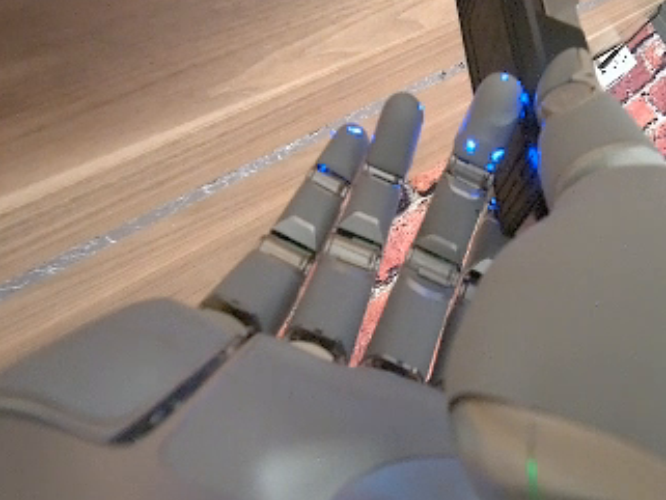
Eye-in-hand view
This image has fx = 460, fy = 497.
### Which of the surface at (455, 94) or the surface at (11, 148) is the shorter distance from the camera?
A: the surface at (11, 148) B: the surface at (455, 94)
A

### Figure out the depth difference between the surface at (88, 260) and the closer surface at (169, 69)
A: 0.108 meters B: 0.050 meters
A

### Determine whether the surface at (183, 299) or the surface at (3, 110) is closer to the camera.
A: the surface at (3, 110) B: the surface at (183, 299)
A

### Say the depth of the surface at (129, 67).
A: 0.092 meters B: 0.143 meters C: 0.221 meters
C

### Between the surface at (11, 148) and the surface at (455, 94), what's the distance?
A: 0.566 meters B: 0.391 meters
B

